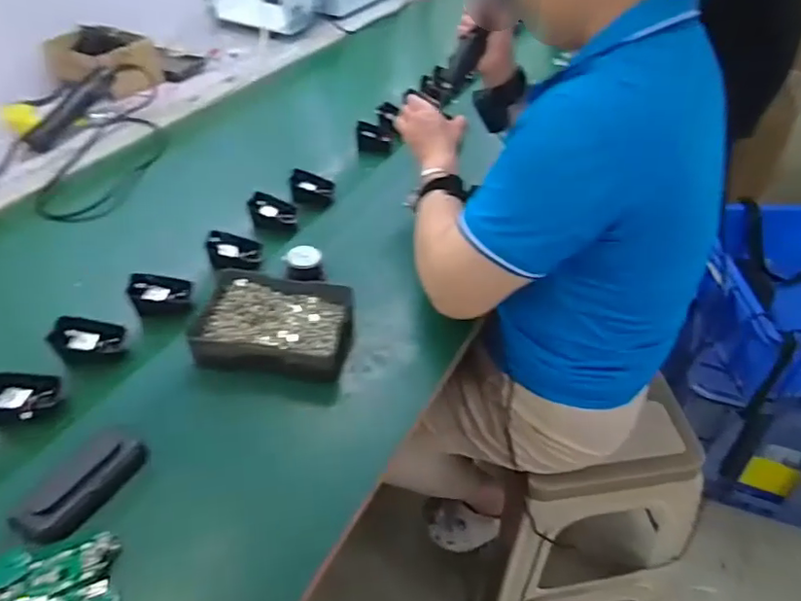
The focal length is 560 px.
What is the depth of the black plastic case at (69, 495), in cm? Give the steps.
Opposite edges: (23, 538), (134, 436)
Physical span ≈ 13.4 cm
Span in pixels = √((134 - 23)² + (538 - 436)²) = 151 px
Distance from the camera = focal length · physical span / span in pixels = 560 · 13.4 / 151 = 49.7 cm
